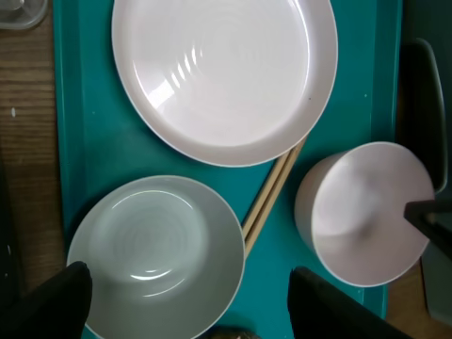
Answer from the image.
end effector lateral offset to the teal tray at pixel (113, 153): Left: 5.8 centimeters.
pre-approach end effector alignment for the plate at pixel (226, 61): Right: 2.9 centimeters, up: 4.3 centimeters.
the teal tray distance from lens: 22.9 centimeters.
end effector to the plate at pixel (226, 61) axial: 18.9 centimeters.
